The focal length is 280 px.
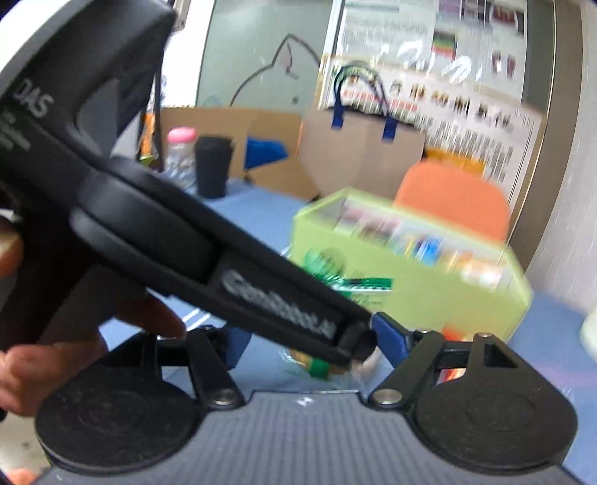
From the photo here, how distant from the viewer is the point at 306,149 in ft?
3.083

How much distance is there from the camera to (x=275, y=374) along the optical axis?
22.8 cm

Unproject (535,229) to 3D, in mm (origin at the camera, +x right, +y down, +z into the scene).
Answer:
(927, -95, 848)

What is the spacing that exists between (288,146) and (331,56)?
496 millimetres

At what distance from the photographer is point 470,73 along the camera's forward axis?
0.756 metres

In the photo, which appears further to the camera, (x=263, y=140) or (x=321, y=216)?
(x=263, y=140)

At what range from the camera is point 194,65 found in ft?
4.424

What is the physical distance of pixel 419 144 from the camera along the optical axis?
805mm

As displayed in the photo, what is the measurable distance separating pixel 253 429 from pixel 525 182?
120.0cm

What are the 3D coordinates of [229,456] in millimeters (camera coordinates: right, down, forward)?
(-14, 36, 38)

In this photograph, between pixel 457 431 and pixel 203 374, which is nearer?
pixel 457 431

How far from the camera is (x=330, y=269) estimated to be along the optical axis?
0.316m

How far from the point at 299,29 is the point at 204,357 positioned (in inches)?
57.07

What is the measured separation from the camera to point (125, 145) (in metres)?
0.714

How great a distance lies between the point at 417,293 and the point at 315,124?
80.1 cm

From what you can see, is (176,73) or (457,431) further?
(176,73)

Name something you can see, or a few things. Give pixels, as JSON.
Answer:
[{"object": "pink-capped clear bottle", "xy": [180, 155]}]

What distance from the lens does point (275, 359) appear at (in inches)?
9.55
